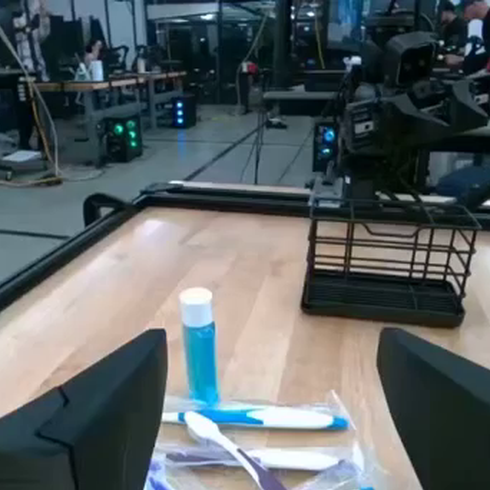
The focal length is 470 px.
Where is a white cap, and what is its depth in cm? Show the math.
Pixel: (197, 298)
Endpoints: (194, 288), (197, 326)
Size in pixels = √((197 - 194)² + (326 - 288)²) = 38 px
Actual size ≈ 2.7 cm
Depth = focal length · actual size / size in pixels = 470 · 2.7 / 38 = 33.4 cm
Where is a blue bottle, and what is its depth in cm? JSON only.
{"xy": [199, 334], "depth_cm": 32.1}
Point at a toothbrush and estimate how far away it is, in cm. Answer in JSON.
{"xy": [202, 429], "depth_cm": 30.6}
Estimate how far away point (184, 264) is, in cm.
58.8
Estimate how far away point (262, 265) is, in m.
0.585
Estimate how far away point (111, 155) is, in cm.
512.1
